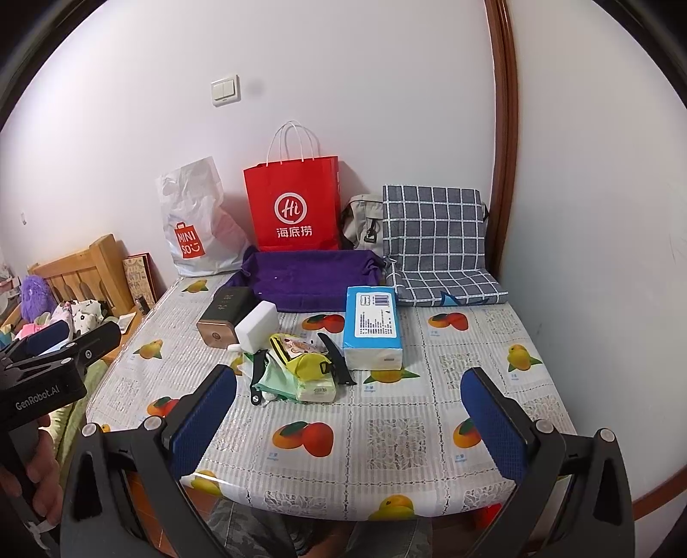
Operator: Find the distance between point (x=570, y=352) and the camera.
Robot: 0.424 metres
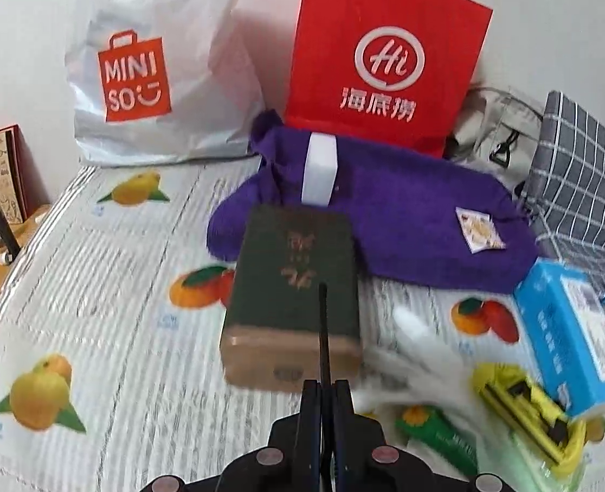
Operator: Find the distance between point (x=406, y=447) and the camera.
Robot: 0.175 metres
